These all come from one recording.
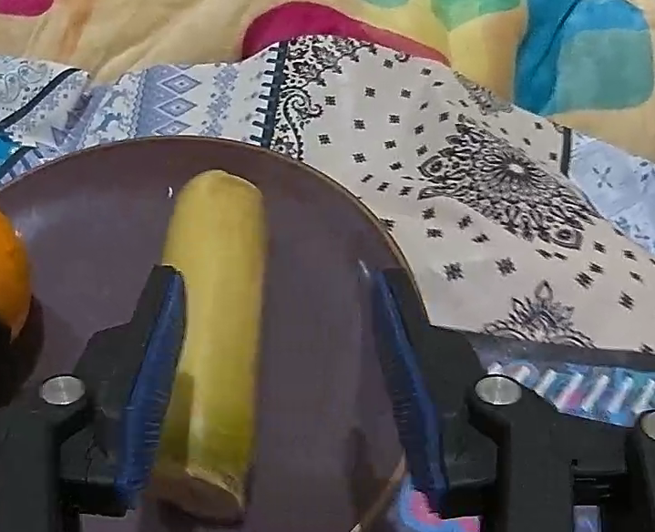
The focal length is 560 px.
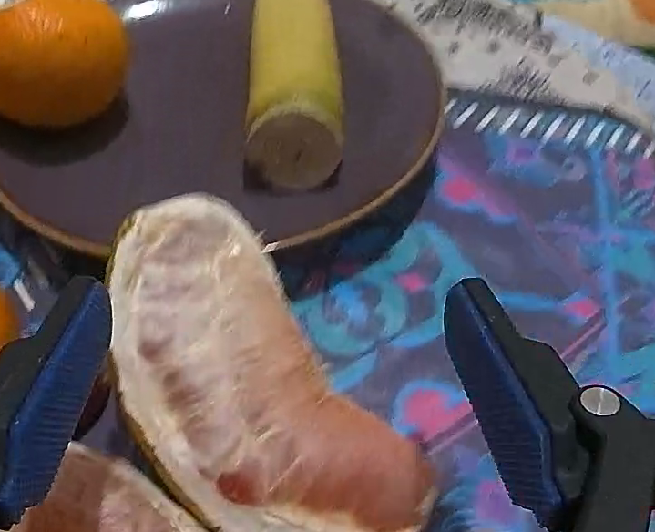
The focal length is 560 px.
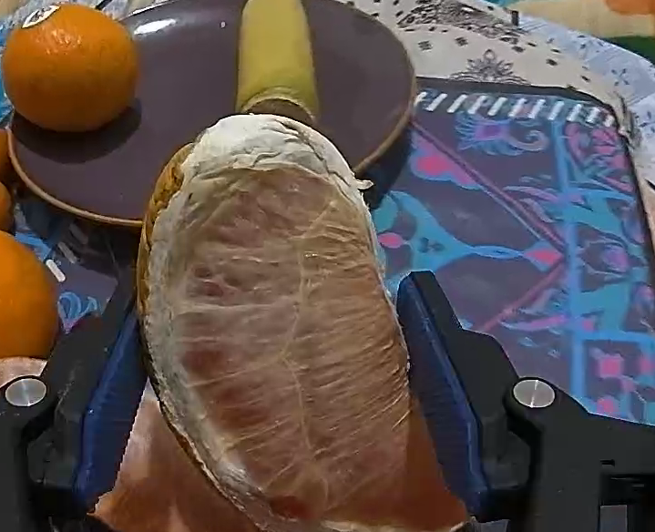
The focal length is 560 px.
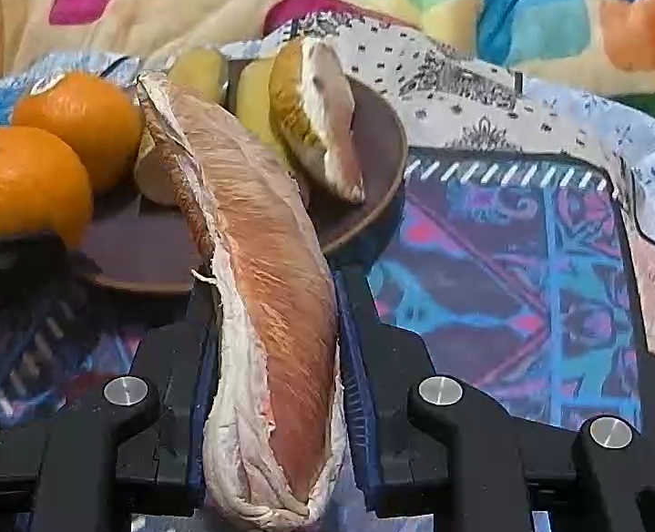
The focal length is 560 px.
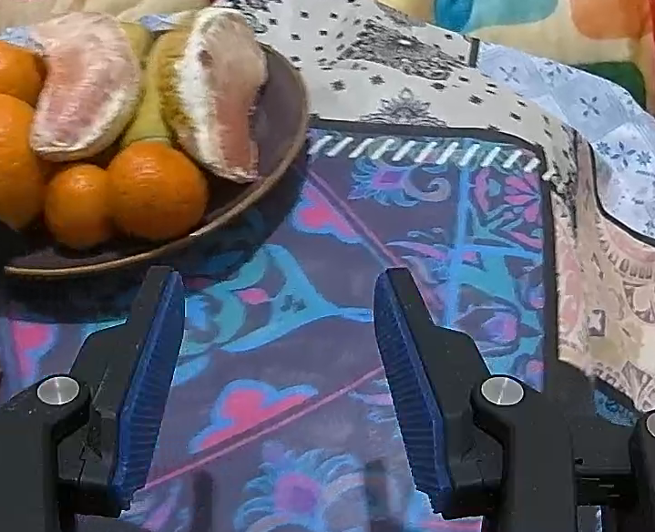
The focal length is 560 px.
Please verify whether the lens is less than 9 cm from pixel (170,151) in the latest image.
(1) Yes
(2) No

2

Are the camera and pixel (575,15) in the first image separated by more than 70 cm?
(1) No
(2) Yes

1

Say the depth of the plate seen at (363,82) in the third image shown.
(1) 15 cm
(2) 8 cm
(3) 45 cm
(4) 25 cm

4

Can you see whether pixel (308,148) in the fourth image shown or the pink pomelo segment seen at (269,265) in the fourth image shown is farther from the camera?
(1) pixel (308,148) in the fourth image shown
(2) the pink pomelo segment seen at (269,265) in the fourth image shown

1

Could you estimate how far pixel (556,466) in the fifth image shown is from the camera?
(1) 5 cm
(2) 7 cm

2

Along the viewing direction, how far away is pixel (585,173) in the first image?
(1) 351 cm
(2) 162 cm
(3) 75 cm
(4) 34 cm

4

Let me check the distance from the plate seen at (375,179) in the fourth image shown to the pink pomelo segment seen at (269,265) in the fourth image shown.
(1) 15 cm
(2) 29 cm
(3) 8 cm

1

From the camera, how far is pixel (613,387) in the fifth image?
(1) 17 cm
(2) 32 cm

2

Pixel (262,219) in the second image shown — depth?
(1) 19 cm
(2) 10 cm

1

